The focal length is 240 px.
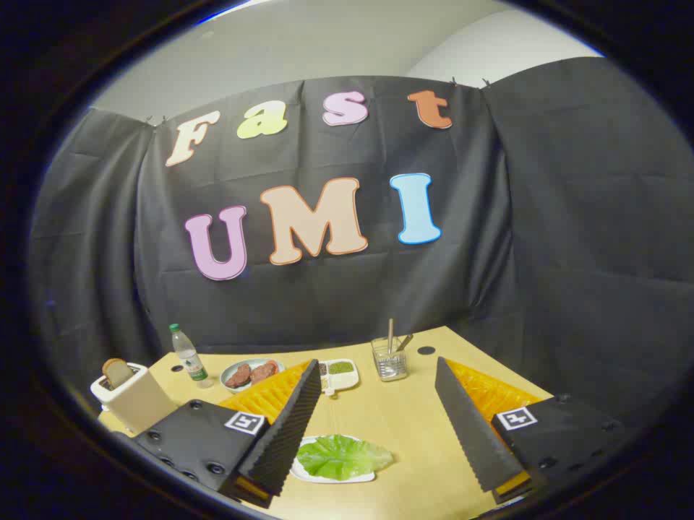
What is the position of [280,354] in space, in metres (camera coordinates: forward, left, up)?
(0.747, 0.245, -0.374)

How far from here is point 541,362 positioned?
60.7 cm

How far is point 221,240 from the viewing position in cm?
85.5

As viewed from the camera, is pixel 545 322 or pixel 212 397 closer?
pixel 212 397

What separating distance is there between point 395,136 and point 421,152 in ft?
0.451

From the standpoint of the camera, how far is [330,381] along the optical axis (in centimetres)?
52.5

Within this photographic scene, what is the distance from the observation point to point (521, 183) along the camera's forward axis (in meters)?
0.722

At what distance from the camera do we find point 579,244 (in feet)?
1.604

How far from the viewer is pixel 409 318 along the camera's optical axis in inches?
32.64

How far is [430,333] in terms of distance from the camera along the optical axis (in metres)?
0.743

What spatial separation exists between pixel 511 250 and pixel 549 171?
0.417m

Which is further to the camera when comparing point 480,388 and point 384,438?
point 384,438

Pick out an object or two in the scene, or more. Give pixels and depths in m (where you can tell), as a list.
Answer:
- small white divided tray [342, 378]: 0.534 m
- clear plastic bottle [188, 355]
- wooden tabletop [413, 425]: 0.328 m
- white plate [303, 475]
- clear glass holder [390, 360]
- white toaster [133, 398]

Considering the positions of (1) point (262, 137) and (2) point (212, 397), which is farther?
(1) point (262, 137)

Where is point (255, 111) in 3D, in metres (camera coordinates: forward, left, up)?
(0.847, 0.467, 0.800)

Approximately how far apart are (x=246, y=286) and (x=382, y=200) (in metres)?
0.647

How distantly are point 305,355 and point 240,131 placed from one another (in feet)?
3.575

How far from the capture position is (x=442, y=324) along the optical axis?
0.813m
